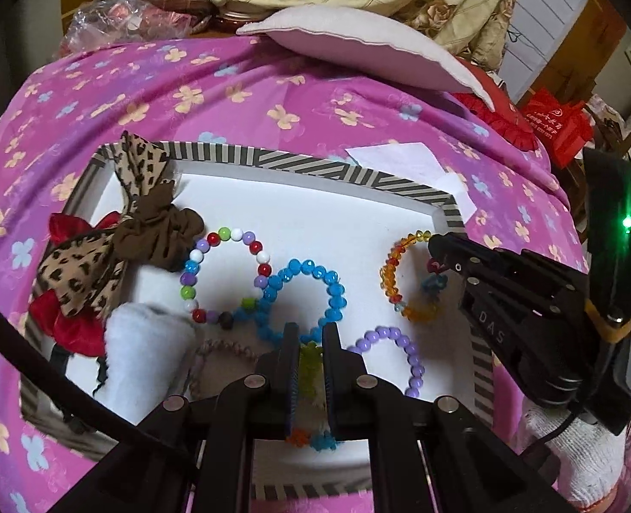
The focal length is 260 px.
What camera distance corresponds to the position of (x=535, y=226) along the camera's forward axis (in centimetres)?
33.6

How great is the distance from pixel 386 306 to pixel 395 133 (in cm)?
24.2

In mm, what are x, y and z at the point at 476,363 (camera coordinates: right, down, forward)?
(127, 83, 166)

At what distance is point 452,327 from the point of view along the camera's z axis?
0.197 metres

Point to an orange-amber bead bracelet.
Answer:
(391, 282)

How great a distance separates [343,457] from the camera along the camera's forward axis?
13.8 centimetres

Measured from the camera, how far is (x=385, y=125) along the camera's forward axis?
31.9cm

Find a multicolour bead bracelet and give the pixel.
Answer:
[226,273]

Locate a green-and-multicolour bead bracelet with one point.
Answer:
[309,368]

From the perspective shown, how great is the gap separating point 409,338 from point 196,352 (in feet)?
0.498

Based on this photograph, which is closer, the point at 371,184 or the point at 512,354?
the point at 512,354

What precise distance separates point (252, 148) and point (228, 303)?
11.6 cm

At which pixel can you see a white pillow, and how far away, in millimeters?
[355,48], 279 millimeters

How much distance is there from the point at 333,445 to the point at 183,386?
101 mm

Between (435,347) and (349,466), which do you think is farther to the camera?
(435,347)

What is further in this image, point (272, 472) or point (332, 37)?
point (332, 37)

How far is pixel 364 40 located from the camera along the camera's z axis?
260 millimetres

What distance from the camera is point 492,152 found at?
14.59 inches

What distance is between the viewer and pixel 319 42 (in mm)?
271

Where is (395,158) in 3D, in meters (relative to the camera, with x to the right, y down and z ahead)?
(0.095, -0.115, 0.286)

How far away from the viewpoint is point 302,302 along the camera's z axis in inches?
7.07
